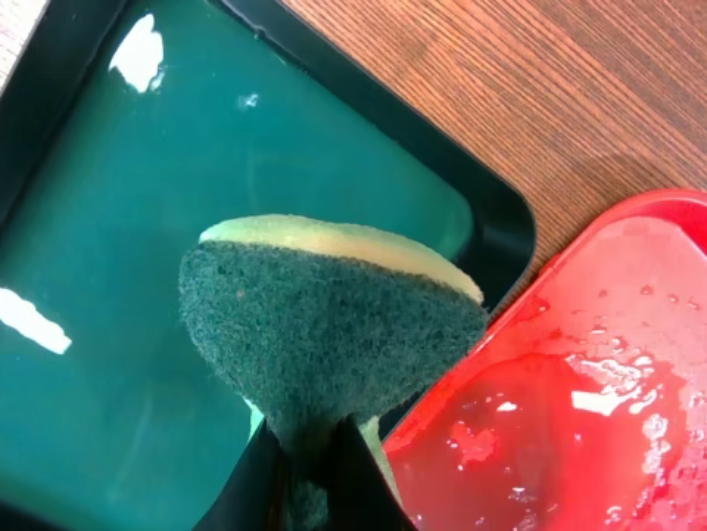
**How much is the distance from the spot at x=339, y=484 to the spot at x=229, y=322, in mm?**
About 33 millimetres

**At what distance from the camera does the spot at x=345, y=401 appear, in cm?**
About 8.4 centimetres

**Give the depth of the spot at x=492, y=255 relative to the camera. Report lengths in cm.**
About 21.1 centimetres

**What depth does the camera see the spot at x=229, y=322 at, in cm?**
About 8.3 centimetres

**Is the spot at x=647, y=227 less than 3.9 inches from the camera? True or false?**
False

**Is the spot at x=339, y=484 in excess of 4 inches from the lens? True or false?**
False

